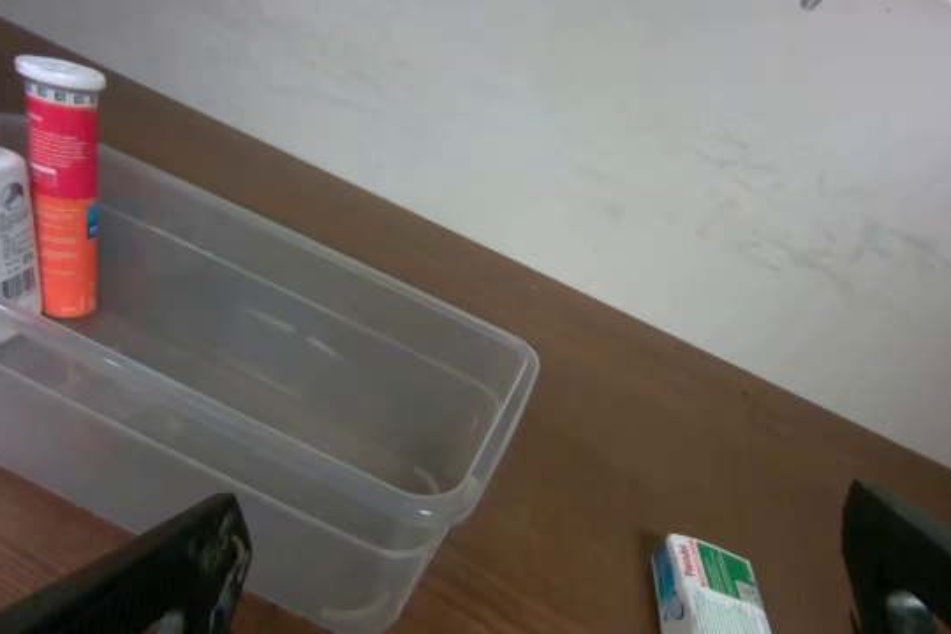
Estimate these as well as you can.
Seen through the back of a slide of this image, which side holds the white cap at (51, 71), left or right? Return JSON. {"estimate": "right"}
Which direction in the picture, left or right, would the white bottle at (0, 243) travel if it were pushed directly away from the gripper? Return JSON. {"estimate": "left"}
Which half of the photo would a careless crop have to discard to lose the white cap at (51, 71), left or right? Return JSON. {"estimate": "left"}
